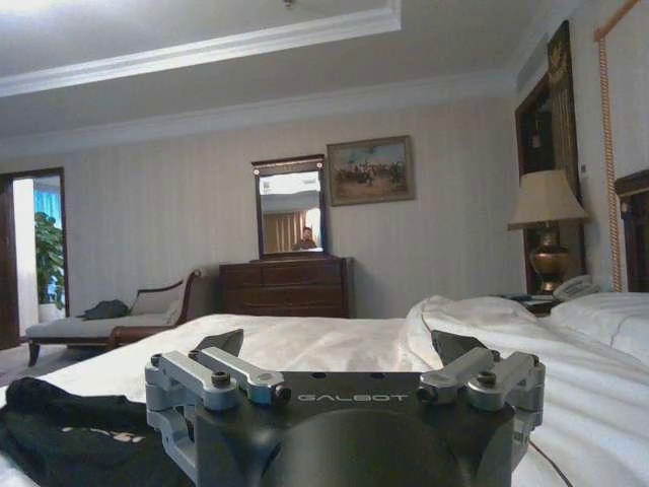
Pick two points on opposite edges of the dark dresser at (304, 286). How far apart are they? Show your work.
Actual span ≈ 114.3 cm
Endpoints: (222, 286), (350, 286)
Span in the image = 350 − 222 = 128 px
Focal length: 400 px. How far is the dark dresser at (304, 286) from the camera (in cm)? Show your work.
Distance from the camera = focal length × actual span / span in the image = 400 × 114.3 / 128 = 357.2 cm
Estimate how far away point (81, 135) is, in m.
4.45
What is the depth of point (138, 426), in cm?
74.8
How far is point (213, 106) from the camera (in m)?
4.00
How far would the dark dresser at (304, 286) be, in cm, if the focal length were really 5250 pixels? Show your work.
Distance from the camera = focal length × actual span / span in the image = 5250 × 114.3 / 128 = 4688.1 cm
